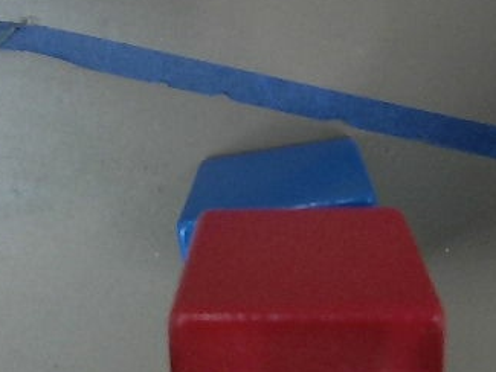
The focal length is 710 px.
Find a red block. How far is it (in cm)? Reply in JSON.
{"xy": [309, 311], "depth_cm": 12.0}
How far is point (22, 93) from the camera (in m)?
0.215
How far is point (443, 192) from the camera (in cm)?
21.8
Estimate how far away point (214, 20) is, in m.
0.206
